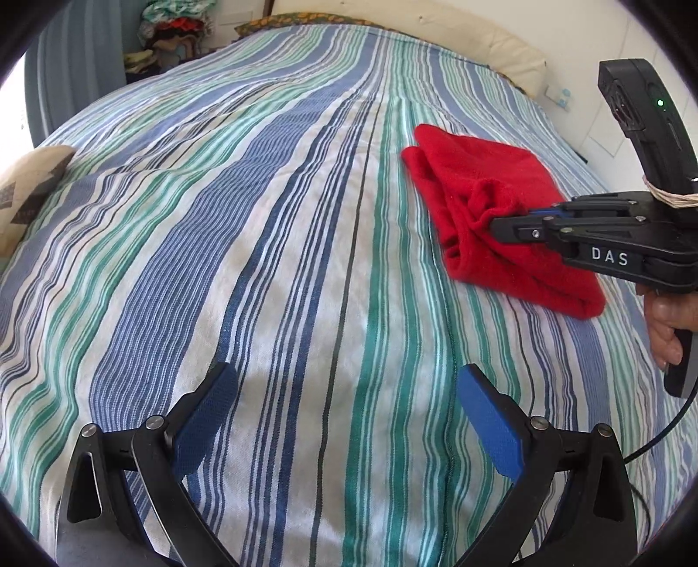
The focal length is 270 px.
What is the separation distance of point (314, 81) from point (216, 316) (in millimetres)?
639

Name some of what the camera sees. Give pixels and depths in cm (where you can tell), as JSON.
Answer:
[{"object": "cream headboard cushion", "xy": [480, 39]}, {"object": "folded red garment", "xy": [488, 204], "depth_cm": 16.9}, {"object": "striped bedspread", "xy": [261, 261], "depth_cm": 15.1}]

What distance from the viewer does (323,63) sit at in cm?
72.2

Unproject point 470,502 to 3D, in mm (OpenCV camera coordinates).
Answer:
(62, 106, 91)

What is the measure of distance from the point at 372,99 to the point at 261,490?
58.0 cm

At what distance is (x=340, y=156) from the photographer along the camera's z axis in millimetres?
242

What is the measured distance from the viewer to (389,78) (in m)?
0.704

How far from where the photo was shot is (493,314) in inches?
6.36

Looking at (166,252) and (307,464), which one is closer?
(307,464)

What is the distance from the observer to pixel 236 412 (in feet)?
0.338

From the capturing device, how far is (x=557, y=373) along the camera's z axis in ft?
0.471

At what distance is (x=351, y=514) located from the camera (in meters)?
0.085

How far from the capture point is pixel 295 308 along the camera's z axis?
0.138 meters

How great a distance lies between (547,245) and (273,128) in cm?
29.6

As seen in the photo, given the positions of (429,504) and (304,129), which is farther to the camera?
(304,129)

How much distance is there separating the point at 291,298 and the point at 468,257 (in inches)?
4.62

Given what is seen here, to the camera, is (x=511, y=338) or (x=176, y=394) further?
(x=511, y=338)

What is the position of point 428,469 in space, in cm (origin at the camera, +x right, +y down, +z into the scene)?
(3.9, 8.4, 10.1)
